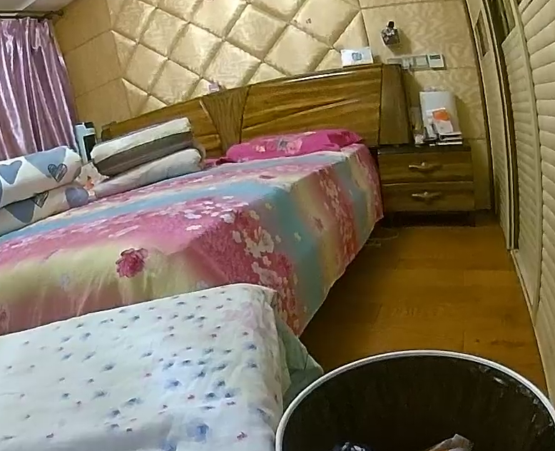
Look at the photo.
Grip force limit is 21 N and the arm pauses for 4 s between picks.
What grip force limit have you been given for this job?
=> 21 N
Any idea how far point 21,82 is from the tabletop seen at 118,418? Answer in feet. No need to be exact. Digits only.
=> 11
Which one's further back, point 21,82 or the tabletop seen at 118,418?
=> point 21,82
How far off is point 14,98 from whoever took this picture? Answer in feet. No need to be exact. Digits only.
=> 9
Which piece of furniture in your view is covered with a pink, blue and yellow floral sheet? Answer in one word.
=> Bed
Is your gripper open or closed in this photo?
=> Can't tell, gripper not visible
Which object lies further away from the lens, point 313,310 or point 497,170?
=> point 497,170
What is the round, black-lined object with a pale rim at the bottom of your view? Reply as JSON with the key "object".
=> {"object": "trash bin"}
